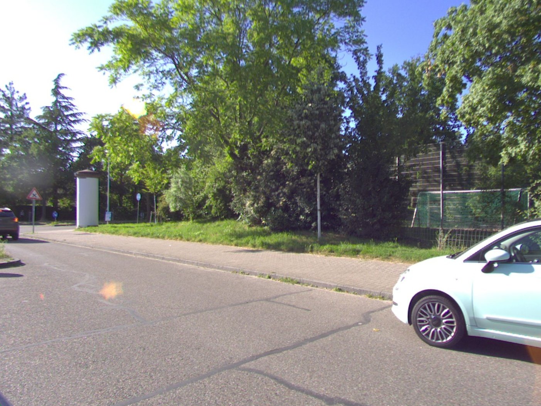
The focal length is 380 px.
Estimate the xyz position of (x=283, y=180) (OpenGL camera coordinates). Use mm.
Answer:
(616, 962, -16861)

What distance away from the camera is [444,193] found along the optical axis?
16.8 metres

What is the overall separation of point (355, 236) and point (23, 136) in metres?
54.0

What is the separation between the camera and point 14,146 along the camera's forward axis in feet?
158

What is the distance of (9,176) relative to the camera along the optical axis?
48.2m

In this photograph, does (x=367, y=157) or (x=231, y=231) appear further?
(x=231, y=231)

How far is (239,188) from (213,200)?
349 centimetres

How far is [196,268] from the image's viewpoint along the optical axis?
11062 mm

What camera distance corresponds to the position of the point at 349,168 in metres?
14.4

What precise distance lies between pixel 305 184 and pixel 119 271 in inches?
307

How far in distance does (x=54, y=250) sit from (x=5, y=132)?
45.1m

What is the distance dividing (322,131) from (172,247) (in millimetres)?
7677

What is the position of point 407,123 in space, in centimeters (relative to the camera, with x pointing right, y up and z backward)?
(480, 271, -1311)

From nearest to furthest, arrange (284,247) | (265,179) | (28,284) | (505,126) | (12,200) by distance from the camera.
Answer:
1. (28,284)
2. (505,126)
3. (284,247)
4. (265,179)
5. (12,200)

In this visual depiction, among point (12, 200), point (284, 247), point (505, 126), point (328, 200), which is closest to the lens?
point (505, 126)

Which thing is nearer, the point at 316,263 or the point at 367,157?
the point at 316,263

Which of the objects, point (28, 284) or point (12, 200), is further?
point (12, 200)

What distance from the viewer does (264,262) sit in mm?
10825

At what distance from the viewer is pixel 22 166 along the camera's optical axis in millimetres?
46149

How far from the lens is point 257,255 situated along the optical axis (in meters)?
12.4

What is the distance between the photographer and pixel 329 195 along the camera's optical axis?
14.6 metres

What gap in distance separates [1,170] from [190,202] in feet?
139

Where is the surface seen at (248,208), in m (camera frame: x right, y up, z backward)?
(-0.95, -0.22, -17.21)
